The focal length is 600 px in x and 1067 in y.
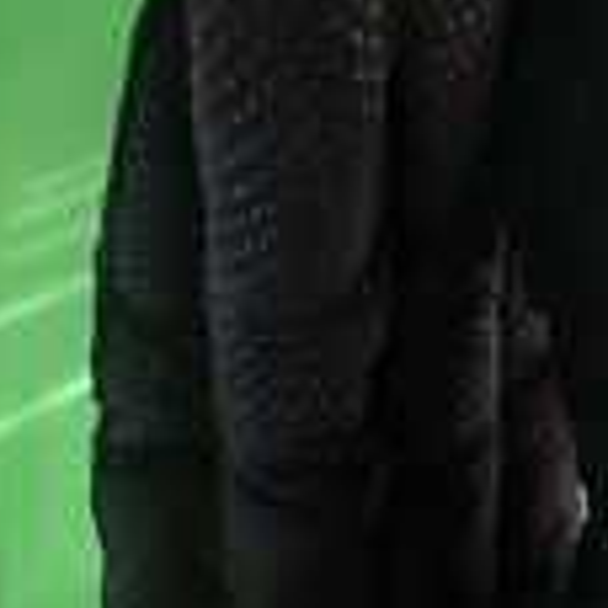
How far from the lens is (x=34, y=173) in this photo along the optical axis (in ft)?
3.634

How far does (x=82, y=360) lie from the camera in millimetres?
1179

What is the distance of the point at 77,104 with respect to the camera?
43.76 inches

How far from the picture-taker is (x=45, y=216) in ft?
3.686

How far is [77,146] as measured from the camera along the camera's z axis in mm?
1122

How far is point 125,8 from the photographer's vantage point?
1.106 m

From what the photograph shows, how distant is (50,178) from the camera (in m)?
1.117

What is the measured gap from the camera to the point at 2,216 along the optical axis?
3.613ft

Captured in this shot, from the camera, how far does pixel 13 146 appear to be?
3.579 ft
